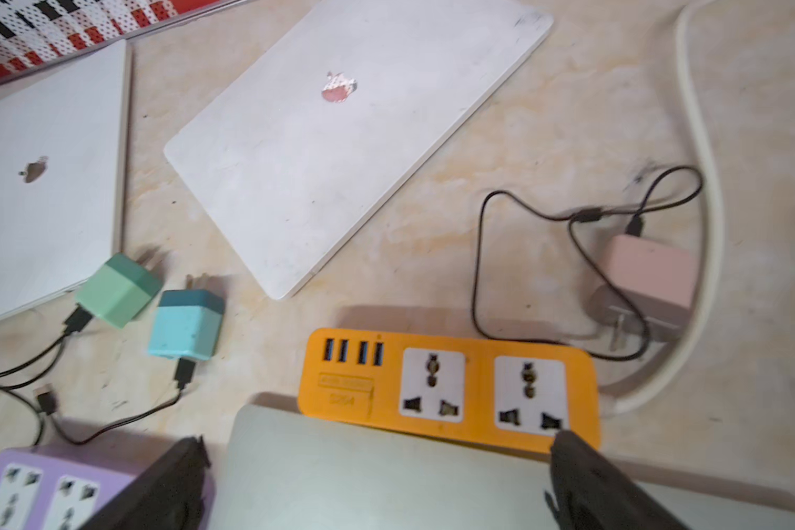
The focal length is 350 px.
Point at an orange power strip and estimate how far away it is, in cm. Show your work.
Location: (500, 393)
Edge pixels: (302, 378), (598, 402)
Apparent size = √((598 − 302)² + (402 − 378)²) = 297 px
True size ≈ 15.7 cm
Depth = focal length × true size ÷ apparent size = 350 × 15.7 ÷ 297 = 18.5 cm
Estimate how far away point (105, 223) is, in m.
0.326
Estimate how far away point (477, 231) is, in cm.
25.1
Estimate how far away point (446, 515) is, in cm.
18.5
